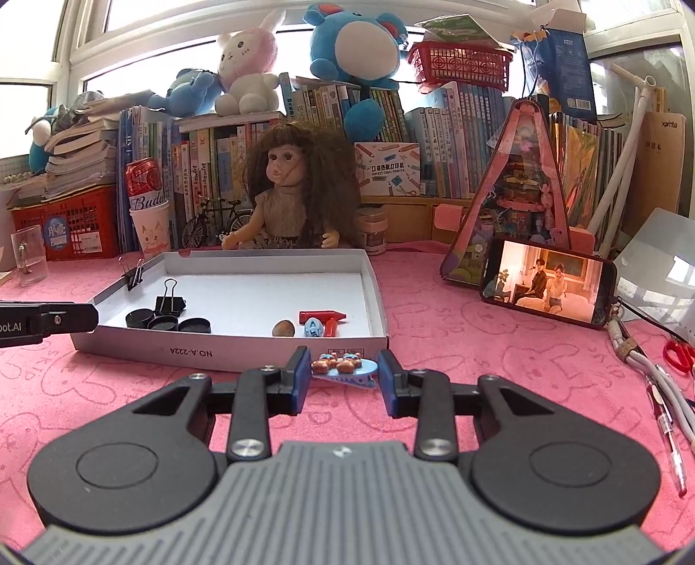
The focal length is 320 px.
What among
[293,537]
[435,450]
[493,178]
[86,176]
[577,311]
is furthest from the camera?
[86,176]

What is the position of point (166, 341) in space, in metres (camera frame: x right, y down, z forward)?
(-0.141, 0.051, 0.227)

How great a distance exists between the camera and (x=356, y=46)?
0.51 m

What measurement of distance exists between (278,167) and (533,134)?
1.153 feet

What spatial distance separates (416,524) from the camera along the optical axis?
35 mm

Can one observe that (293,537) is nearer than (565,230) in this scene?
Yes

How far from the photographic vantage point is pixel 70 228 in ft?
1.73

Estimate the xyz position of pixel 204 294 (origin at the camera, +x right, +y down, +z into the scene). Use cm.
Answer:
(-17.2, 2.1, 37.6)

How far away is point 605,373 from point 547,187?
225 mm

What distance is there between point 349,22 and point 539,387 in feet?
2.19

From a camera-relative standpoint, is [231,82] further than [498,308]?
Yes

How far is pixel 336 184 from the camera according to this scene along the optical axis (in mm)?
458

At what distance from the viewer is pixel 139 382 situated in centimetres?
21.2

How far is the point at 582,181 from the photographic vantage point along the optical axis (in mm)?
498

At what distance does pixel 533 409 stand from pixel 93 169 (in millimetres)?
734

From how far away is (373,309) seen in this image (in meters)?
0.31

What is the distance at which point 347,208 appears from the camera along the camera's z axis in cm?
48.1

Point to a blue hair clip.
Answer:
(347,372)
